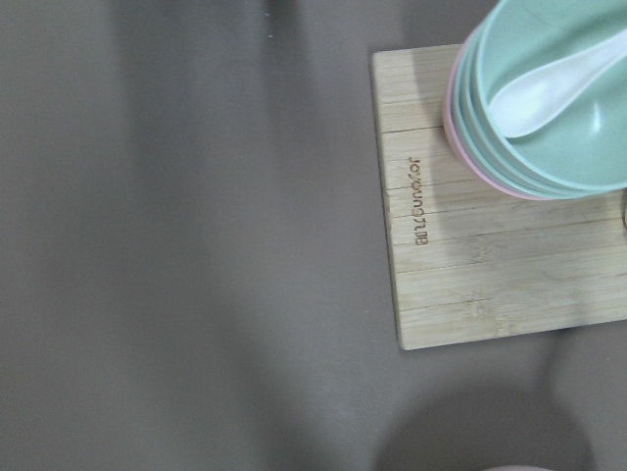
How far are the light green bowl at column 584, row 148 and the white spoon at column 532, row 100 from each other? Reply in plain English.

From the light green bowl at column 584, row 148 to the white spoon at column 532, row 100 it is 48 millimeters.

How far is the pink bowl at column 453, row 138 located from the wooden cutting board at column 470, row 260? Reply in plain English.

The direct distance between the pink bowl at column 453, row 138 and the wooden cutting board at column 470, row 260 works out to 110 millimeters.

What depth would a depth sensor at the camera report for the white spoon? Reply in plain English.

Along the camera's viewing axis, the white spoon is 294 millimeters out.

